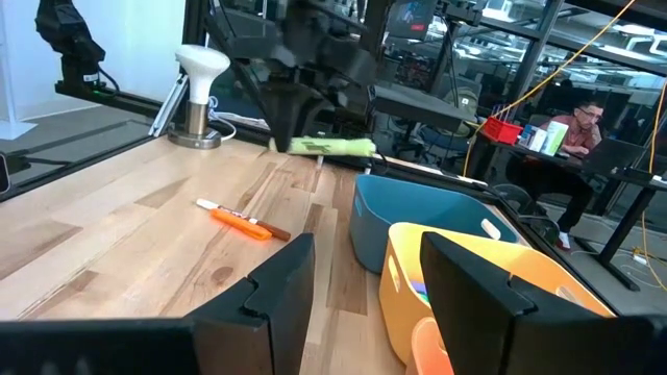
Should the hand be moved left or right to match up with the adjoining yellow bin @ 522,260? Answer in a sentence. Horizontally, the adjoining yellow bin @ 522,260 is offset from the gripper to the right.
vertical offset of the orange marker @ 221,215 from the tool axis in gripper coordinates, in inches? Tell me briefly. Go 5.1 inches down.
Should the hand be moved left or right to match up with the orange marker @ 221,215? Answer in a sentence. Horizontally, the orange marker @ 221,215 is offset from the gripper to the left.
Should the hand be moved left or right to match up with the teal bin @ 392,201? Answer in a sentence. Horizontally, the teal bin @ 392,201 is offset from the gripper to the right.
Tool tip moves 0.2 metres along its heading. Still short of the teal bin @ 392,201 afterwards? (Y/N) Y
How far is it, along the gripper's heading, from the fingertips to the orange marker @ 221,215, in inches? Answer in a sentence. The approach depth from the fingertips to the orange marker @ 221,215 is about 11.7 inches.
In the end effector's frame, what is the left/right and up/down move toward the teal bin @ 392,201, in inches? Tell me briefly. Go 2.9 inches right and 5.5 inches down.
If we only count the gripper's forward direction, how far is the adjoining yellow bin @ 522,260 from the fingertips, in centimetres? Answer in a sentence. Along the tool axis, the adjoining yellow bin @ 522,260 sits beyond the tool tip by 24.2 centimetres.
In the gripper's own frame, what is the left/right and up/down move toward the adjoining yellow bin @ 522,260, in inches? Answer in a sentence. It's 8.1 inches right and 6.3 inches down in the gripper's frame.
